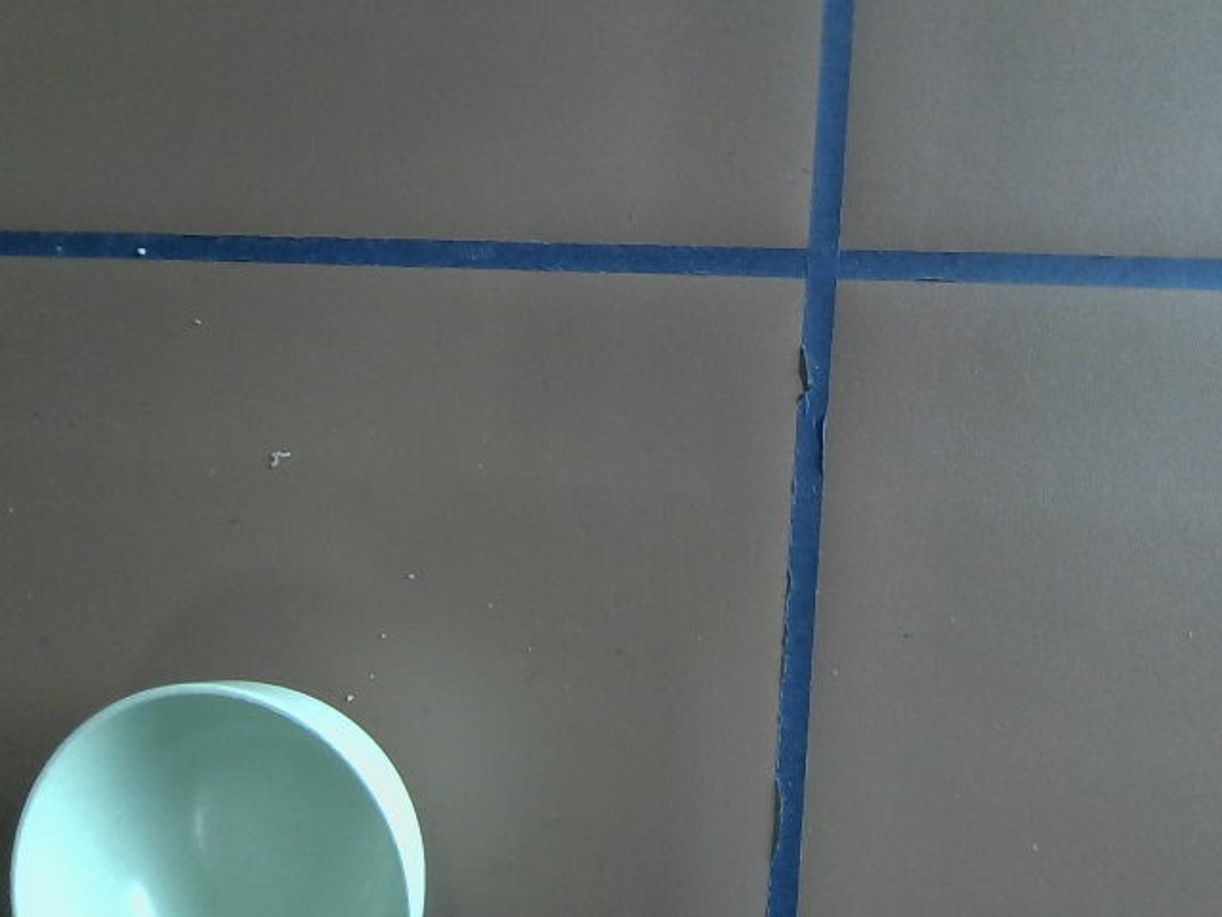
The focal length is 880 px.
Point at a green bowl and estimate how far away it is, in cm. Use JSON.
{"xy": [214, 797], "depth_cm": 32.1}
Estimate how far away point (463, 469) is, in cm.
31.7
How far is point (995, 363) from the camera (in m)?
0.293
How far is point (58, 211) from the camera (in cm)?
33.6
